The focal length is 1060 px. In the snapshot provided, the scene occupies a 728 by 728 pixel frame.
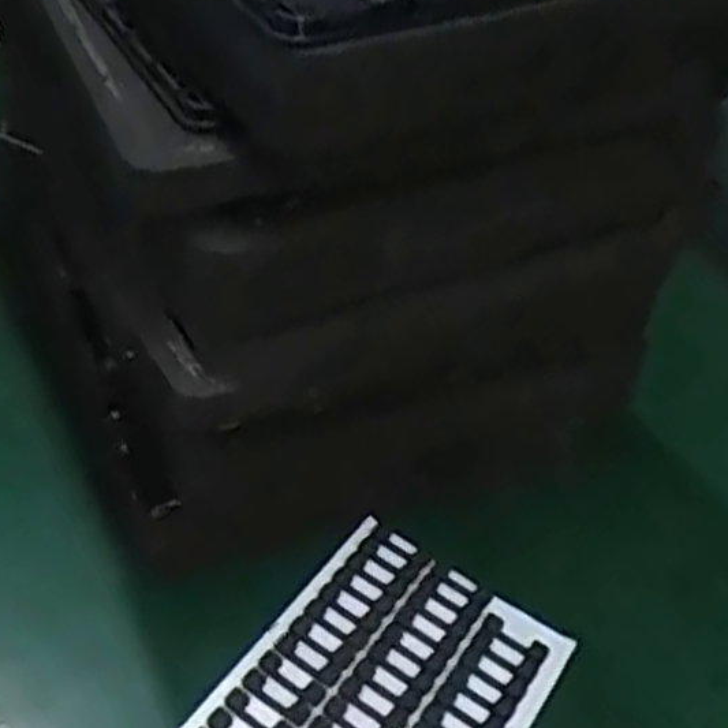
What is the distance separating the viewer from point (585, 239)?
27.9 cm

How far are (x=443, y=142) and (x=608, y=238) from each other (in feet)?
0.251

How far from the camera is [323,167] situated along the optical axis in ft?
0.700

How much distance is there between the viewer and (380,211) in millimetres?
233

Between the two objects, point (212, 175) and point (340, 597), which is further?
point (340, 597)

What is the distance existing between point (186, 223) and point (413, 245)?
5.4 centimetres

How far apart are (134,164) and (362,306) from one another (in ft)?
0.223

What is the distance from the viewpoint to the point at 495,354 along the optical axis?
0.309 metres

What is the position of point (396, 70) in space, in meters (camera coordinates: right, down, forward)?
(0.006, -0.057, 0.203)

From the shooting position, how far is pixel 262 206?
22.4 centimetres

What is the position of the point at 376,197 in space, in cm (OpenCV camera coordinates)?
(0.3, -3.6, 22.8)

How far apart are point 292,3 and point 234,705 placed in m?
0.177

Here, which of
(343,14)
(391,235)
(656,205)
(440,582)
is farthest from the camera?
(440,582)

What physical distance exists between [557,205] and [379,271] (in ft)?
0.166

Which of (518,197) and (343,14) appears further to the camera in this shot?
(518,197)

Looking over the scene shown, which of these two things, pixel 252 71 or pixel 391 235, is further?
pixel 391 235

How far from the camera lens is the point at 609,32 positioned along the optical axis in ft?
0.777

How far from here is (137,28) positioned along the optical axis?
244mm

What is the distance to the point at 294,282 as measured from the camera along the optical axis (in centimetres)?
23.8

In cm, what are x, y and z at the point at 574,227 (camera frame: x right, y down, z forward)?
(5.4, -3.5, 27.3)

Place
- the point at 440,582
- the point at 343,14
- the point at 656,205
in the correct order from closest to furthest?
the point at 343,14 → the point at 656,205 → the point at 440,582

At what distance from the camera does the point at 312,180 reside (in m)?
0.216

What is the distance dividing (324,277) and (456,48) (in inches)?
2.39
